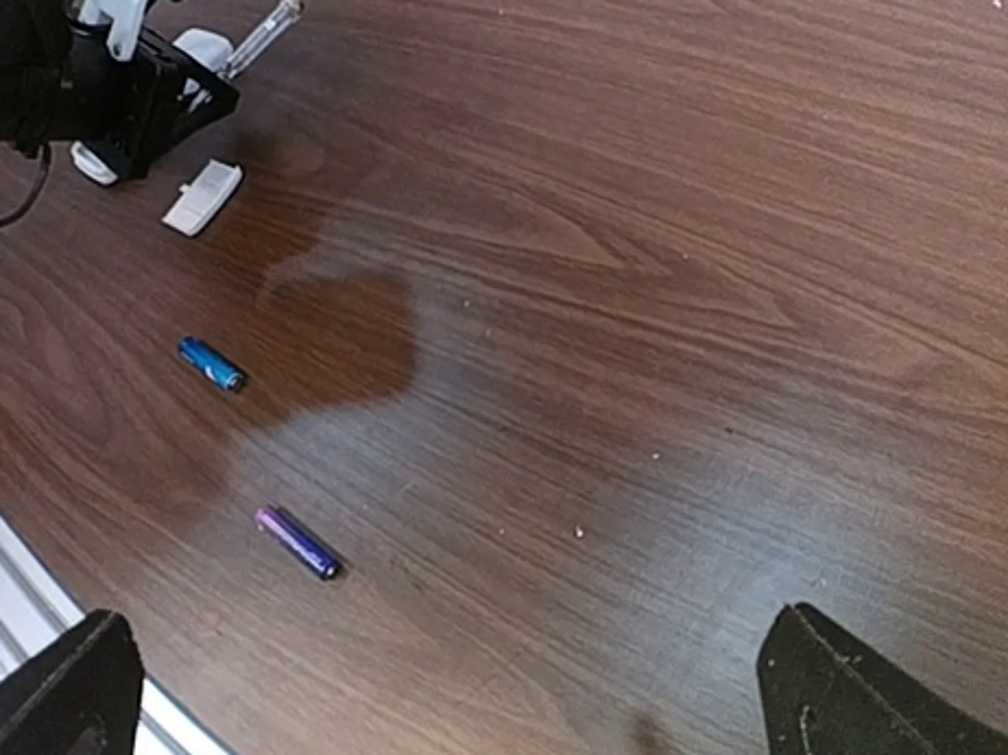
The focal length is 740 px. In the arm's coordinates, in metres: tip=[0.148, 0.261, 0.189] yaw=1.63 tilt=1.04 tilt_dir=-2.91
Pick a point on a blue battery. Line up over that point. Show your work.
Blue battery: at (199, 354)
Spot straight below the gripper: (597, 689)
Error right in the picture ≈ -0.178 m
Error up in the picture ≈ 0.161 m
Picture right, in the arm's axes = (cos(yaw), sin(yaw)) = (cos(1.63), sin(1.63)) = (-0.059, 0.998)
Picture up, in the arm's axes = (-sin(yaw), cos(yaw)) = (-0.998, -0.059)
Move = error right * picture right + error up * picture up = -0.178 * (-0.059, 0.998) + 0.161 * (-0.998, -0.059) = (-0.150, -0.187) m
Goal = tip + move = (0.148, 0.261) + (-0.150, -0.187) = (-0.002, 0.074) m
Distance to move = sqrt((-0.150)^2 + (-0.187)^2) = 0.240 m
Lined up to begin with (within 0.02 m)? 0.240 >= 0.02, so no
